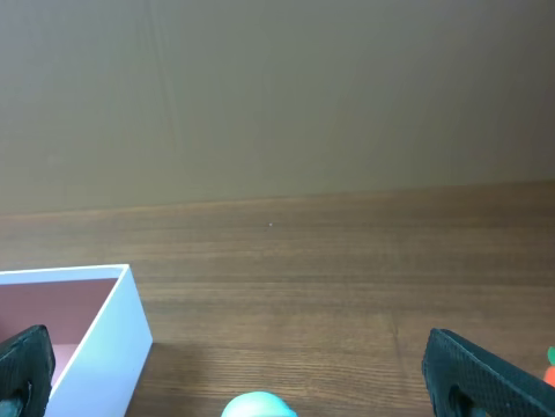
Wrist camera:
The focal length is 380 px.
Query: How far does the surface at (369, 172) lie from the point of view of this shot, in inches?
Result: 24.0 inches
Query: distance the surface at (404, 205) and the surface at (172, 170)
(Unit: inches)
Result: 14.7 inches
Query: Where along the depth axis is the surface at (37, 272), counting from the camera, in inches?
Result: 12.4 inches
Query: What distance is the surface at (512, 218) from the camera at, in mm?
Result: 514 millimeters
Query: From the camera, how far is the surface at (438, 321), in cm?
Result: 35.9 centimeters
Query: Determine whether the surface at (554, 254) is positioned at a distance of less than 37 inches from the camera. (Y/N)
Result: Y
